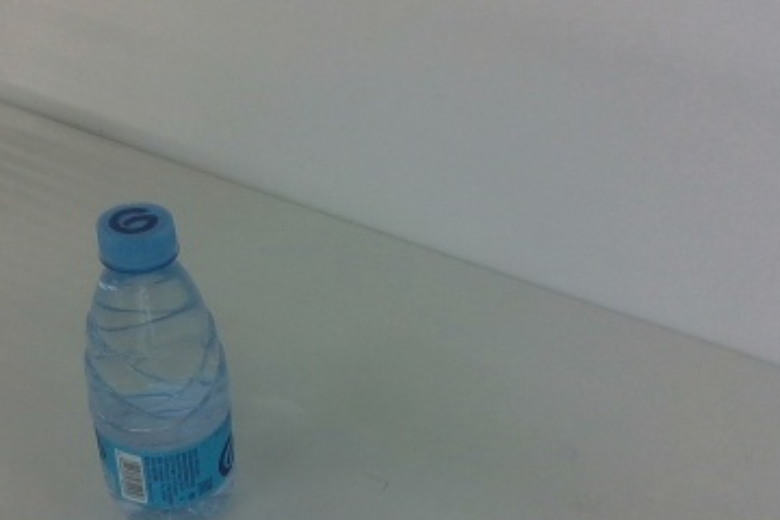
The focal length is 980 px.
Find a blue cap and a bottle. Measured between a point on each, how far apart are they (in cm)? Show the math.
Blue cap: at (139, 245), depth ≈ 39.0 cm
Bottle: at (152, 356), depth ≈ 41.7 cm
Difference in the image plane ≈ 4.3 cm
Depth difference = 41.7 - 39.0 = 2.7 cm
Distance = √(difference in the image plane² + depth difference²) = √(4.3² + 2.7²) = 5.1 cm
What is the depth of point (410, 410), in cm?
55.4
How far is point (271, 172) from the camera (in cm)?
72.3
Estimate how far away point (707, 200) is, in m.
0.554
